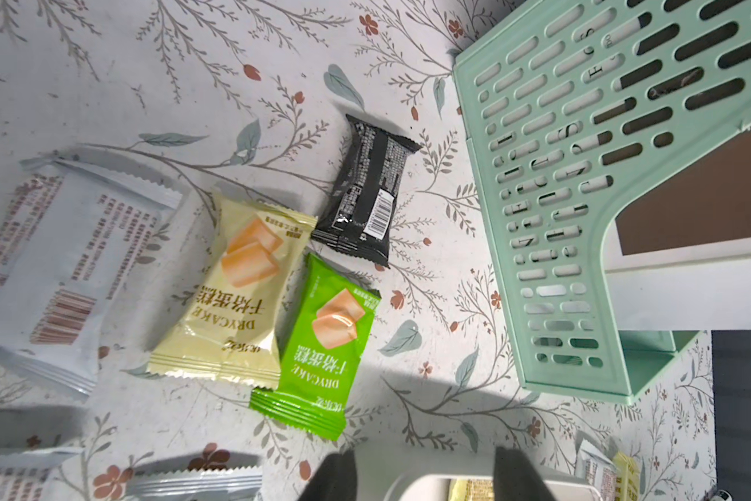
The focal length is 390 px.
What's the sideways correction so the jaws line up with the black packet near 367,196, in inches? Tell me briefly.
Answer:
I'd say 1.2 inches to the left.
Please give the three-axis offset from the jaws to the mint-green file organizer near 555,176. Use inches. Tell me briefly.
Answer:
Shift 3.7 inches to the right, 0.4 inches up and 7.7 inches forward.
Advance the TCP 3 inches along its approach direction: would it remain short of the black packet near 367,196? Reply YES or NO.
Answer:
YES
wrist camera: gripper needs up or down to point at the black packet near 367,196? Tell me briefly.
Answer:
Needs to go up.
